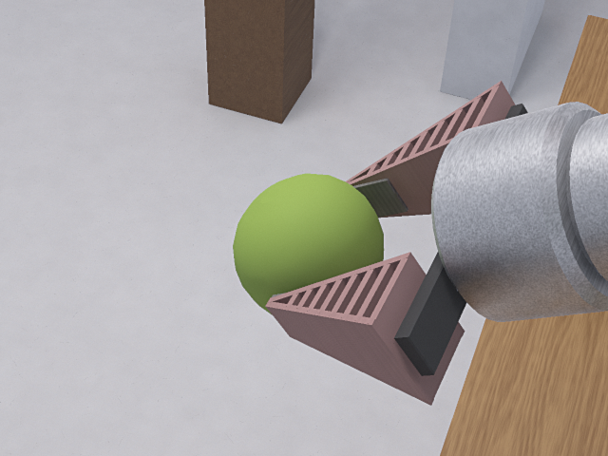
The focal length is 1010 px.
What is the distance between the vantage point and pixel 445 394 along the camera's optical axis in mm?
1637

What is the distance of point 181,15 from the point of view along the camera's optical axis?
2386 millimetres

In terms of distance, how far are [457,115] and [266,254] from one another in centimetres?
9.6

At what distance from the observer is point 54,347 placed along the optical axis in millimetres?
1679

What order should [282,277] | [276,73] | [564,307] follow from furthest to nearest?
[276,73] → [282,277] → [564,307]

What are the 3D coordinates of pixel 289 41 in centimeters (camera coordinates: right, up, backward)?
(-2.9, 37.0, -199.3)

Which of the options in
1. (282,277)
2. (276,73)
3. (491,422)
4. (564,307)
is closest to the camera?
(564,307)

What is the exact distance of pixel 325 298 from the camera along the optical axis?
1.198 ft

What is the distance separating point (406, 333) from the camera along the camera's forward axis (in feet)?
1.059

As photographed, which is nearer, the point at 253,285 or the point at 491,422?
the point at 253,285

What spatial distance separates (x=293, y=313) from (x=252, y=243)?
39 millimetres

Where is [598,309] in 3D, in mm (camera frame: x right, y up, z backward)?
(95, -26, -325)

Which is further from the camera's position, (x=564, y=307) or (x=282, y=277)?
(x=282, y=277)

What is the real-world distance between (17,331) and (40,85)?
2.241ft

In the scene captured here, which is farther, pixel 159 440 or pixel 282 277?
pixel 159 440

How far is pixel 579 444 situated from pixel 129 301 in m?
1.201

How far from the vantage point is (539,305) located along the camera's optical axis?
330mm

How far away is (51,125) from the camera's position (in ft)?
6.837

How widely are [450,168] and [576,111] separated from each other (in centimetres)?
4.4

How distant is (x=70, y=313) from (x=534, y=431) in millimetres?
1204

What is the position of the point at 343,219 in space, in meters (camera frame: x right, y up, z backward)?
(0.015, 0.003, -0.391)

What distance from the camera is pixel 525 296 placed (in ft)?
1.074

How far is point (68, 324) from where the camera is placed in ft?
5.624
